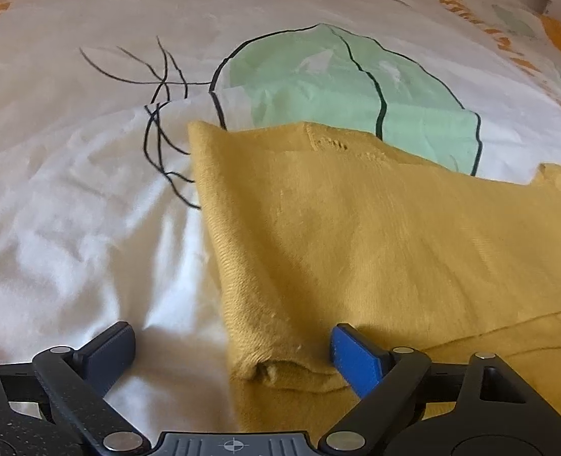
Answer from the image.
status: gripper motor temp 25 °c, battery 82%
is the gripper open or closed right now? it's open
Checking: how far is the spot at pixel (x=442, y=56) from my camera right now? Measure in mm. Roughly 383 mm.
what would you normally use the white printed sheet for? covering a bed
How far into the scene is the printed bedsheet seen at (x=9, y=210), counting from the camera? Measure in mm. Roughly 139 mm.
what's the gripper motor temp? 25 °c
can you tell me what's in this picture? a gripper with two dark fingertips is over a folded mustard-yellow cloth lying on a white sheet printed with green shapes and black lines.
Would you say the spot at pixel (x=7, y=99) or the spot at pixel (x=229, y=49) is farther from the camera? The spot at pixel (x=229, y=49).
depth of the mustard-yellow knitted garment seen at (x=388, y=250)
Measure in mm. Roughly 177 mm.
